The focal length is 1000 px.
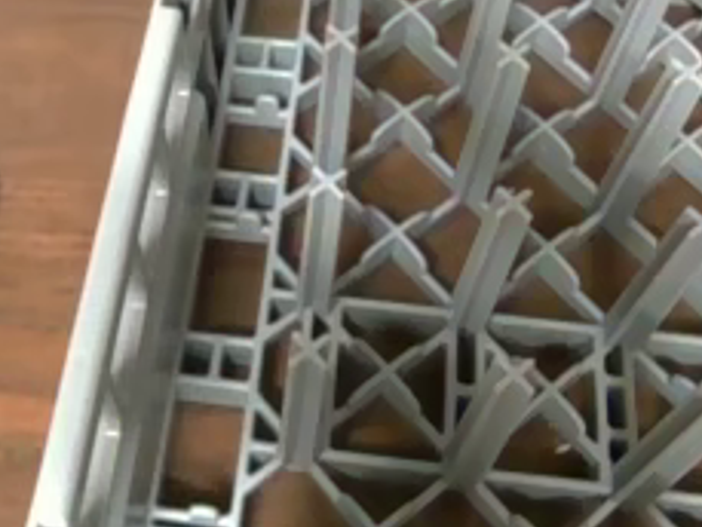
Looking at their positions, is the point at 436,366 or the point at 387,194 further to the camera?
the point at 387,194

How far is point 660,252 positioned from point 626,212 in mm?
66

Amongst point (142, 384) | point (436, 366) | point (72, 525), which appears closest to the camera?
point (72, 525)

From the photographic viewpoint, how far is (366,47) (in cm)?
40.3

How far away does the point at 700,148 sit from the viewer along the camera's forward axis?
0.393 m

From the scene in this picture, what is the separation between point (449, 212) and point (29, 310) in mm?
158

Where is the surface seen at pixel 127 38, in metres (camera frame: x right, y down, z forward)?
(-0.098, -0.098, 0.423)

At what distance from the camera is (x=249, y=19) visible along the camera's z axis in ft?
1.370

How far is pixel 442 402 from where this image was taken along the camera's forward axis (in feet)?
1.105

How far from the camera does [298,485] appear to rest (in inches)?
12.67

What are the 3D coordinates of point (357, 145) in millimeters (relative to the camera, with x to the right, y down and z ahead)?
(1, -46, 388)

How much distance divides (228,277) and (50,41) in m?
0.144

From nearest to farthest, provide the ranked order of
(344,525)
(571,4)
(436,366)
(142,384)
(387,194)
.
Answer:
(142,384) → (344,525) → (436,366) → (387,194) → (571,4)

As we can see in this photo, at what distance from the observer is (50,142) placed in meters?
0.392

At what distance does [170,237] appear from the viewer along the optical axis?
0.311 metres

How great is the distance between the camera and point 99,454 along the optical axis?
0.830ft

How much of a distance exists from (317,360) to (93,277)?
7.2 centimetres

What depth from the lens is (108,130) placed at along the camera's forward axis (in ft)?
1.306

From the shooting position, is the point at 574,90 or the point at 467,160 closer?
the point at 467,160

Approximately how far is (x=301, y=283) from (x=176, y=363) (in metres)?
0.051

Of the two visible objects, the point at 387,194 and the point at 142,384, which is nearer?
the point at 142,384

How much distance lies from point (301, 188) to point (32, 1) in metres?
0.162

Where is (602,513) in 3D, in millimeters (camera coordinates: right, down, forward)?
(77, 77, 319)
